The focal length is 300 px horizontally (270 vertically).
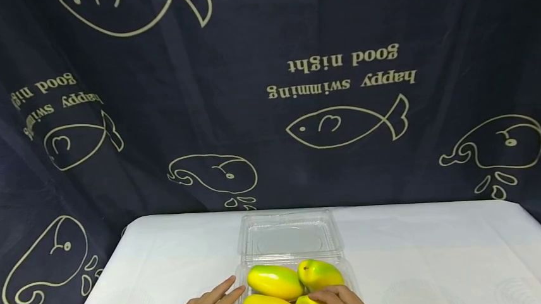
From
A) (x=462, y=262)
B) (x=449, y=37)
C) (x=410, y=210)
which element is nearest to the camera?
(x=449, y=37)

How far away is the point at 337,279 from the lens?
1.719ft

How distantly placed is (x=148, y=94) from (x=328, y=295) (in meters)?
0.505

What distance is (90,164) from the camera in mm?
700

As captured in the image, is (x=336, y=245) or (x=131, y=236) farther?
(x=131, y=236)

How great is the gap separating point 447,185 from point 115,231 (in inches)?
34.32

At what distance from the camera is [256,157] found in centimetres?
64.3

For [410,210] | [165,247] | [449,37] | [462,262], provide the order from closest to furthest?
[449,37], [462,262], [165,247], [410,210]

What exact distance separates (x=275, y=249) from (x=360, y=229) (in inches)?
8.24

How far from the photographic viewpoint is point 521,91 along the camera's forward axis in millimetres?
602

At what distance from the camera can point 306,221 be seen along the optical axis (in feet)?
2.409

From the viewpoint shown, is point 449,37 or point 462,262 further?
point 462,262

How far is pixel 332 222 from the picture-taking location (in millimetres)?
724

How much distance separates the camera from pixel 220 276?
602mm

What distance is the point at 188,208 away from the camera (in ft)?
2.632

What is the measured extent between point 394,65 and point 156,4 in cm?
39.2

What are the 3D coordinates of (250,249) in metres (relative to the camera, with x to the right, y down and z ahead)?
(-0.046, 0.257, 0.672)

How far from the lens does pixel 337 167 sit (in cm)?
66.5

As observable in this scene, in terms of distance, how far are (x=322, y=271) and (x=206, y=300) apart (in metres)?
0.209

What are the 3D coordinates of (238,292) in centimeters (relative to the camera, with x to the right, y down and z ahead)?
(-5.7, 28.0, 49.8)

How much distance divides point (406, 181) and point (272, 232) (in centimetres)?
34.1

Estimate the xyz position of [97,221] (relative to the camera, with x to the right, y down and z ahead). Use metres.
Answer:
(-0.431, 0.192, 0.688)

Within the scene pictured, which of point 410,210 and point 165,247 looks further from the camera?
point 410,210
